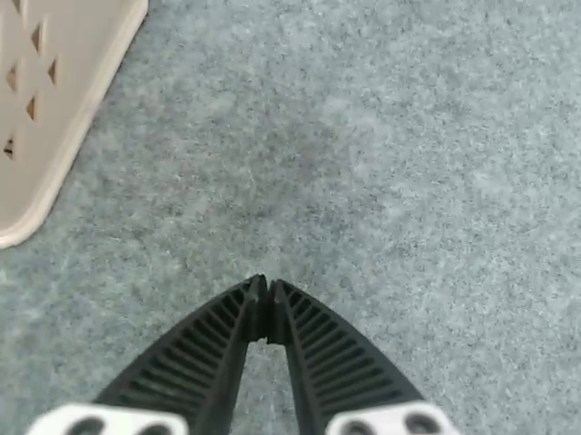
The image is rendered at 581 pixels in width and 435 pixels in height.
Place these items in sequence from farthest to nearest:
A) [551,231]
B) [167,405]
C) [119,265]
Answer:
1. [551,231]
2. [119,265]
3. [167,405]

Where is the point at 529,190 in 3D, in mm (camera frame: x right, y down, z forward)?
(112, -11, 189)

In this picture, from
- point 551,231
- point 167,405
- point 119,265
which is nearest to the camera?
point 167,405

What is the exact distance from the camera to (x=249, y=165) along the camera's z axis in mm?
166

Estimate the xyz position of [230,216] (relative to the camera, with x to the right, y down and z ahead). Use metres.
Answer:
(-0.021, 0.000, 0.158)

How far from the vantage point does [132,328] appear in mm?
140

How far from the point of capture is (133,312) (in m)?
0.14

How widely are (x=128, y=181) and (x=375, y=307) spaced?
0.346 ft

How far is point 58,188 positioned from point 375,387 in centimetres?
12.5

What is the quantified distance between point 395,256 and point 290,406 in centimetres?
6.9

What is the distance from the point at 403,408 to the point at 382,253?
9.2 cm

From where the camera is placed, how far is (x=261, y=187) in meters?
0.16

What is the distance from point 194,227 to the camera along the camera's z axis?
0.15 metres

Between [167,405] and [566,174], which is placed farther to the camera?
[566,174]

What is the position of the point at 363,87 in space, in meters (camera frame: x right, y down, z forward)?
(0.036, -0.059, 0.189)

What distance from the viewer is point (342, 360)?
0.307 ft

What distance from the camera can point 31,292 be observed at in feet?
0.45

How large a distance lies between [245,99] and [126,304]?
3.75 inches

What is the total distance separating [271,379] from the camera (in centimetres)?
14.3

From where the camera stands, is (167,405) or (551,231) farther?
(551,231)

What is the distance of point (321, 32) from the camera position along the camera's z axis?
0.644 feet

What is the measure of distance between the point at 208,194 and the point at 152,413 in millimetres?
96

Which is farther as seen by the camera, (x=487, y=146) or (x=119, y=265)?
(x=487, y=146)
